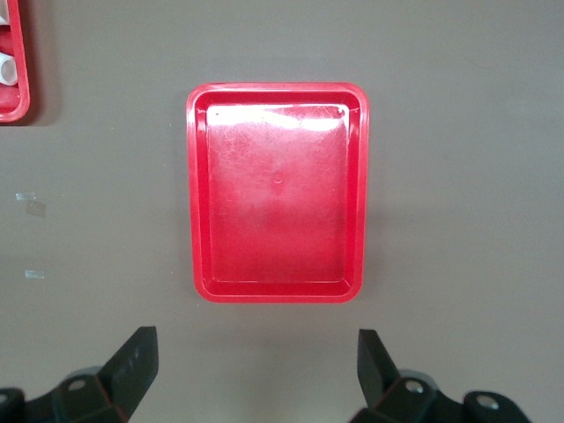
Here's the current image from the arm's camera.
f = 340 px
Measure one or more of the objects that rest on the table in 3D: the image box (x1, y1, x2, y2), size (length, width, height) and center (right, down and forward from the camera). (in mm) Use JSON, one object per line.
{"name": "red plastic tray", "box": [187, 83, 369, 303], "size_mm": [326, 262, 31], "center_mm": [-5, -23, 525]}

